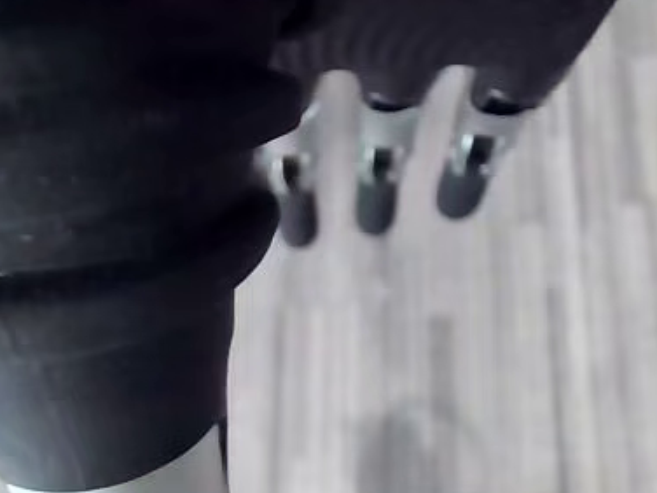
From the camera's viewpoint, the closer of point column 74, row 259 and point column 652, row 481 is point column 74, row 259.
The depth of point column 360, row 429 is 65.1 centimeters.
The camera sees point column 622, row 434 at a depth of 56.8 centimeters.
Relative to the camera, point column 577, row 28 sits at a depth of 7.5 centimeters.
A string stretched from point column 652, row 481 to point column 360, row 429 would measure 32.6 centimeters.
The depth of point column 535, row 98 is 10.2 centimeters.
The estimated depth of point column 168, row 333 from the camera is 5.5 centimeters.
